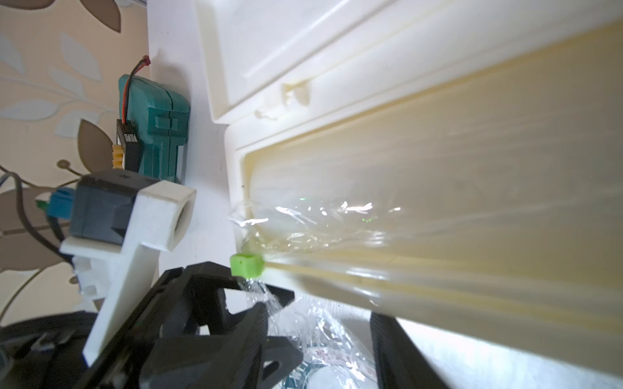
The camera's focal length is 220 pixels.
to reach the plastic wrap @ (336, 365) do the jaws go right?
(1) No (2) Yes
(2) Yes
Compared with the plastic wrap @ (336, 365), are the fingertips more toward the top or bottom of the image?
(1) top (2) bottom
(1) top
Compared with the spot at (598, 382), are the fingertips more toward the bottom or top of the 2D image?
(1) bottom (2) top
(2) top
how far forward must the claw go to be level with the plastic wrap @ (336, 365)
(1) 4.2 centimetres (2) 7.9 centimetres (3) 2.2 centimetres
(1) 4.2 centimetres
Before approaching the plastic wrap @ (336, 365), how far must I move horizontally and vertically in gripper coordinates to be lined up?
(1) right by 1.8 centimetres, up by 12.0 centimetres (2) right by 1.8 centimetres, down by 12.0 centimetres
(2) right by 1.8 centimetres, down by 12.0 centimetres
